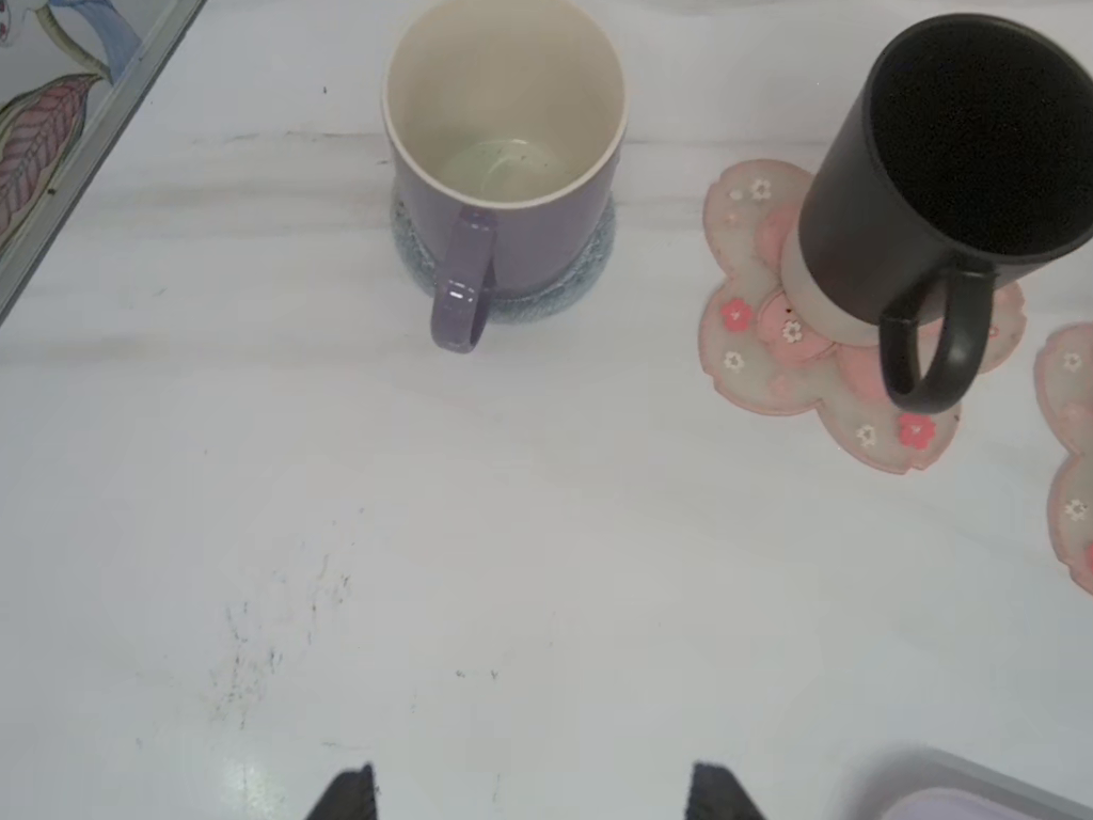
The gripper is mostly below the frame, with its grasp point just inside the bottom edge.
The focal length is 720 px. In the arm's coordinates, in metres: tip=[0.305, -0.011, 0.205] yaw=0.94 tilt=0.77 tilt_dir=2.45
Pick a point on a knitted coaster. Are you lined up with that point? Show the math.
Knitted coaster: at (552, 297)
Spot straight below the gripper: (508, 701)
Offset right in the image ≈ 0.018 m
Offset up in the image ≈ 0.160 m
Image right, in the arm's axes = (cos(yaw), sin(yaw)) = (cos(0.94), sin(0.94)) = (0.590, 0.808)
Image up, in the arm's axes = (-sin(yaw), cos(yaw)) = (-0.808, 0.590)
Move = offset right * image right + offset up * image up = 0.018 * (0.590, 0.808) + 0.160 * (-0.808, 0.590) = (-0.119, 0.109) m
Goal = tip + move = (0.305, -0.011) + (-0.119, 0.109) = (0.186, 0.098) m
Distance to move = sqrt((-0.119)^2 + 0.109^2) = 0.161 m
Lined up (within 0.02 m)? 0.161 >= 0.02, so no
